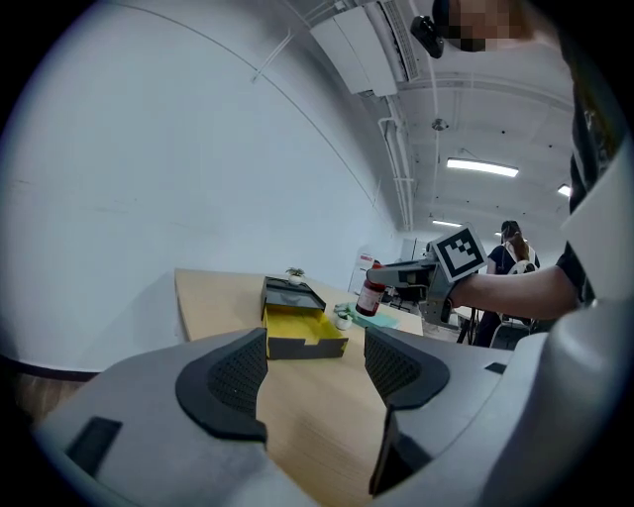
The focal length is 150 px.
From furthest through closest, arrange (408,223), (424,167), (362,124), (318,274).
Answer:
(408,223) > (424,167) > (362,124) > (318,274)

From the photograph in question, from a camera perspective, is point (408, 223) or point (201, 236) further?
point (408, 223)

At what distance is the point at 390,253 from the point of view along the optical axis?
15.528 feet

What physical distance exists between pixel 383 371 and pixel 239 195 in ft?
3.394

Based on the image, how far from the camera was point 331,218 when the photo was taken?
5.537 feet

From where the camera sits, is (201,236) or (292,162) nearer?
(201,236)

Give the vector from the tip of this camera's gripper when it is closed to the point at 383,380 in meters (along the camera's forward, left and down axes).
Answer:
(-0.044, -0.029, 0.018)

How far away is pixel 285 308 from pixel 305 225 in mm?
991

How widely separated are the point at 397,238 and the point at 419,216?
1162 mm

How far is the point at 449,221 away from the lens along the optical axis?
419.5 cm

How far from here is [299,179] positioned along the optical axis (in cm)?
120.4

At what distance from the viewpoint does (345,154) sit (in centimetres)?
167.2

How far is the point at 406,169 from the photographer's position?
2.199 m

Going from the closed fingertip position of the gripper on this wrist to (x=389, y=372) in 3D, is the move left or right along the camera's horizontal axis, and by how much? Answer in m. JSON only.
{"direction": "right", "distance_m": 0.030}

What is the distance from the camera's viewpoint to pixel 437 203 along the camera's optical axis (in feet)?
13.837

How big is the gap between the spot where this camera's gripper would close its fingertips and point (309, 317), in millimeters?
448

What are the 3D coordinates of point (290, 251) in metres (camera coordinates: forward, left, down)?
(1.294, 0.236, -0.029)

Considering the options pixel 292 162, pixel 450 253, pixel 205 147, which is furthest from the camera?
pixel 292 162

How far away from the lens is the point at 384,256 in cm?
418.3

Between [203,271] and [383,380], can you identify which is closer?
[383,380]

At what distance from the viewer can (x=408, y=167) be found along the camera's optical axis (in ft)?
7.218

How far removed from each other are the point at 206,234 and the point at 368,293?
88.3 cm

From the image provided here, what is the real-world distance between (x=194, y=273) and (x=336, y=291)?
88.2 centimetres

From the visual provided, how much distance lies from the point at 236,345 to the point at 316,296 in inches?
20.93

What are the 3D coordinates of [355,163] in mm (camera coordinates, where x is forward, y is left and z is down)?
(1905, -531, -1289)

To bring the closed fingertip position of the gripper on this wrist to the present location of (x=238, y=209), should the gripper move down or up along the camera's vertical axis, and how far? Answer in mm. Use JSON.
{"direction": "up", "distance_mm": 337}

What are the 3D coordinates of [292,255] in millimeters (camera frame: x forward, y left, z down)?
(1323, 223, 15)
